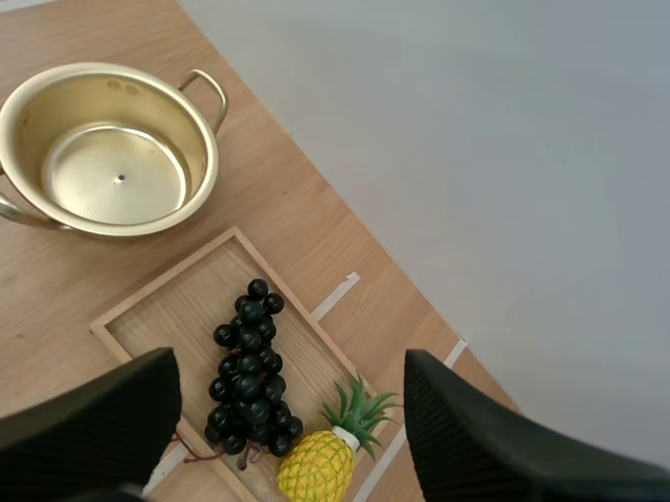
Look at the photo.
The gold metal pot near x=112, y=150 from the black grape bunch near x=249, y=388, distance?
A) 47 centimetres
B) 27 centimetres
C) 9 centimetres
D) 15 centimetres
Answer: B
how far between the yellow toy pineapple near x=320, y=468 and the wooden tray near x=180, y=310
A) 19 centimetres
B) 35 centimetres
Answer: A
